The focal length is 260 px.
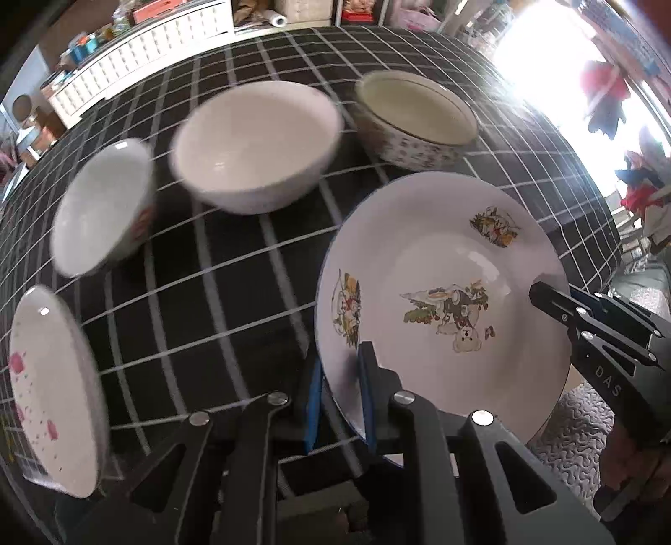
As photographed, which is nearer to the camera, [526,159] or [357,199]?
[357,199]

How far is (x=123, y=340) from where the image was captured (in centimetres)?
14.5

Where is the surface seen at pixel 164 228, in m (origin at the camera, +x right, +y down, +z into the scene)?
(-0.144, -0.044, 0.173)

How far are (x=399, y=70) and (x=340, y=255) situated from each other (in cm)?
33.8

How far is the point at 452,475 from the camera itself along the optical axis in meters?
0.043

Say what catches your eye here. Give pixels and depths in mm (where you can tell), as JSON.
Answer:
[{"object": "white cartoon-print plate", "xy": [440, 302], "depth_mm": 150}, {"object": "patterned bowl", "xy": [414, 117], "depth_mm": 178}, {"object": "plain white bowl", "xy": [256, 142]}, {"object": "small white bowl", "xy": [105, 206]}, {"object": "pink-flowered plate", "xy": [50, 390]}]

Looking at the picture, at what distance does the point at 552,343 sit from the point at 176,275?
0.923 ft

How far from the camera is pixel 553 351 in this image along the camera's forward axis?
13.0 centimetres

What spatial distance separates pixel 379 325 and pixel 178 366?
14.0cm

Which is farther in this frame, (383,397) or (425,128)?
(425,128)

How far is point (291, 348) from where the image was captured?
162 millimetres

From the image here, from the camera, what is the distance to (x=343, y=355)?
4.66 inches

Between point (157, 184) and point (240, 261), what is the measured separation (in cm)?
12.6

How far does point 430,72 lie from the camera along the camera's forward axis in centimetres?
28.2

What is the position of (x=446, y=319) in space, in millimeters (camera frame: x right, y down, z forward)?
(67, 24, 149)

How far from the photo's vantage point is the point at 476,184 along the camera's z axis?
5.25 inches

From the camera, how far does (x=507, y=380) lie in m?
0.138

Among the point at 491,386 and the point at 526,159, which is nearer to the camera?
the point at 491,386
